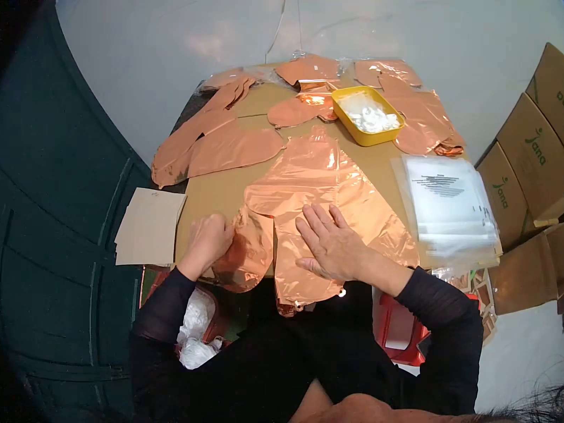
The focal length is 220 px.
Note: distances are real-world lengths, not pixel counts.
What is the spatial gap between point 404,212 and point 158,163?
2.207 feet

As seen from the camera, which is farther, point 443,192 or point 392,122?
point 392,122

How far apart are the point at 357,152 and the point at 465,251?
340 millimetres

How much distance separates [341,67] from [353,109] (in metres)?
0.306

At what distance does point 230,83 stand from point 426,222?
2.498 feet

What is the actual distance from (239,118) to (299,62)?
376 millimetres

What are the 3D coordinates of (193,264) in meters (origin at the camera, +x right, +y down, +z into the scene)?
(-0.142, 0.083, 0.319)

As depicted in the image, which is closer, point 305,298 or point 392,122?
point 305,298

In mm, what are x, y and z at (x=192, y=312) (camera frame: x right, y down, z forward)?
(-459, 497, 930)

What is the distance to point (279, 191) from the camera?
1.480 feet

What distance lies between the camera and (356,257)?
1.050ft

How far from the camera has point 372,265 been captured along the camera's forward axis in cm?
30.4

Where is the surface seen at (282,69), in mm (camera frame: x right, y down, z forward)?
(-12, -529, 681)

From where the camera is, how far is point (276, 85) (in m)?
0.638

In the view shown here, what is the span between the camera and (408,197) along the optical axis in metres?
0.402

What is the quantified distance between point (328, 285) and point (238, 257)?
177 mm

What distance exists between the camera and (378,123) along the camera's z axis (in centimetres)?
43.1

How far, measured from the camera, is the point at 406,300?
278mm

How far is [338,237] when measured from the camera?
36.7cm

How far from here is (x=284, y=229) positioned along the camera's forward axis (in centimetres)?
41.0

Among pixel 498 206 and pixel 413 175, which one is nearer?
pixel 413 175
